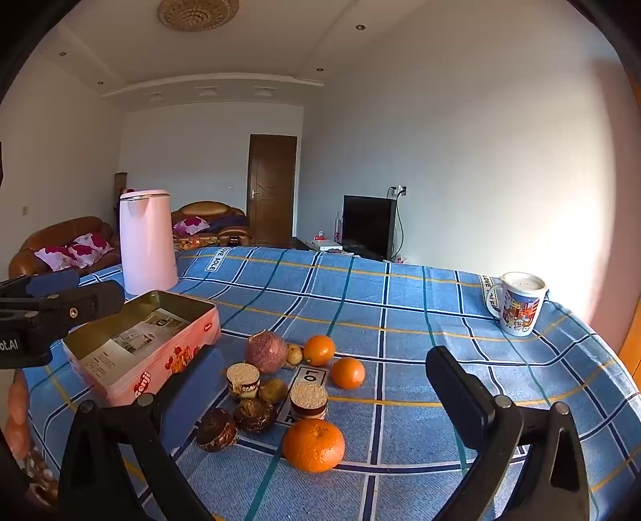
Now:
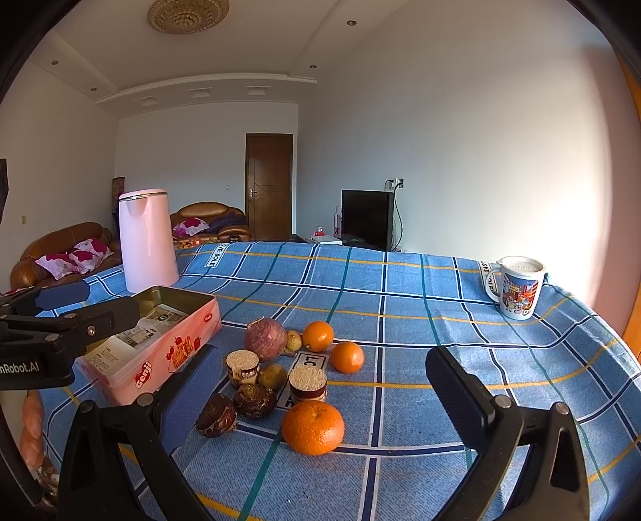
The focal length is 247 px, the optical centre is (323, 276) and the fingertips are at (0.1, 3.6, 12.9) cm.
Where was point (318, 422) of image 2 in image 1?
[319, 442]
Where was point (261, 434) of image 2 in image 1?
[261, 450]
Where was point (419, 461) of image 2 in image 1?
[416, 479]
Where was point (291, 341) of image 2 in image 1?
[291, 355]
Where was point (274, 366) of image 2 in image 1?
[275, 380]
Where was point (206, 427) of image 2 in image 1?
[207, 443]
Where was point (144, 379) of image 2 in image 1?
[143, 389]
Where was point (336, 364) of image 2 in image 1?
[337, 379]
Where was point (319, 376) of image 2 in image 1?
[321, 394]
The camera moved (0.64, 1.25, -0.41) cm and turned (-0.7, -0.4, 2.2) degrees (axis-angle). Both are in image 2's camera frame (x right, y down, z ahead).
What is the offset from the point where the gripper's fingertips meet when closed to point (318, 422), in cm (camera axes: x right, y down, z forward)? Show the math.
Same point in image 1: (319, 442)
Lens distortion: too large to triangulate
Estimated depth ≈ 15.1 cm
Right of the camera ≈ -0.4 cm
Down from the camera ≈ 10.3 cm
From the fingertips = (right, down, depth) − fingertips = (-0.4, 10.3, 15.1) − (0.1, 3.6, 12.9) = (-0.5, 6.7, 2.2) cm
If I closed now, would that point be between the fingertips? no
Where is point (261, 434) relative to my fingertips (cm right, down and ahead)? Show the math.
Same point in image 1: (261, 450)
Lens distortion: too large to triangulate
Estimated depth ≈ 16.8 cm
Right of the camera ≈ -5.1 cm
Down from the camera ≈ 13.0 cm
From the fingertips = (right, down, depth) − fingertips = (-5.1, 13.0, 16.8) − (0.1, 3.6, 12.9) = (-5.2, 9.4, 3.9) cm
If I closed now, would that point be between the fingertips? no
